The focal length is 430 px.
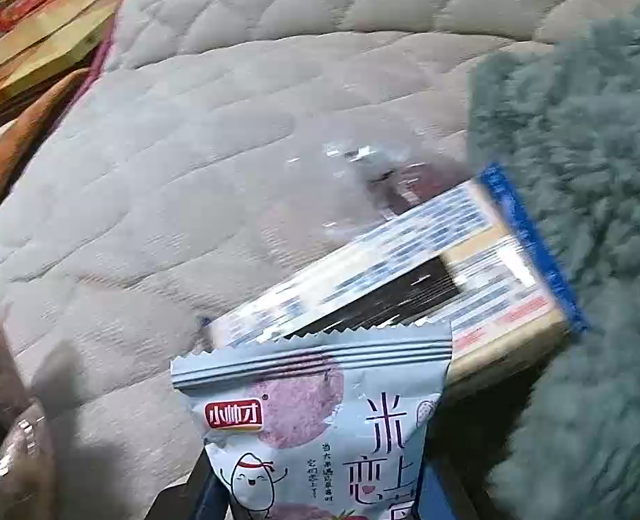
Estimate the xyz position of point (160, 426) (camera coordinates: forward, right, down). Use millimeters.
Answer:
(146, -62, 62)

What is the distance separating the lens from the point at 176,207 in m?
0.21

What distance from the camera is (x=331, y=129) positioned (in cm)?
22.7

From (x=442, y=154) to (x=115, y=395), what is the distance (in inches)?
7.59

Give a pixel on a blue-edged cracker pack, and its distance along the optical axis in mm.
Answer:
[450, 295], 117 mm

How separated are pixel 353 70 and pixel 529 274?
0.20 m

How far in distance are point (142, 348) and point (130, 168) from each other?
12.7 centimetres

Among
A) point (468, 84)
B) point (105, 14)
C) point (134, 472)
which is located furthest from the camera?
point (105, 14)

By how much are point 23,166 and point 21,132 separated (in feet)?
0.12

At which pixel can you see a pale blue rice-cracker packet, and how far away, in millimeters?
(322, 446), 91 millimeters

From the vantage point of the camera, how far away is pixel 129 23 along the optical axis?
0.35 meters

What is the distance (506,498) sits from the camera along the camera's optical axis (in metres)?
0.10

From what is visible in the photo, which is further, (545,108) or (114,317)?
(114,317)

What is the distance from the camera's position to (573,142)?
116mm

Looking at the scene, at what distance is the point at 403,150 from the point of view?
0.701 feet

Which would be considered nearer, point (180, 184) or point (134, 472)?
point (134, 472)

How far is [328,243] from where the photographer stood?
18.2 cm

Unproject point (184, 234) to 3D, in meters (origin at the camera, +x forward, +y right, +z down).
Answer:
(0.198, -0.065, -0.014)

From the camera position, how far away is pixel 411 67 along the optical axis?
25.2 cm
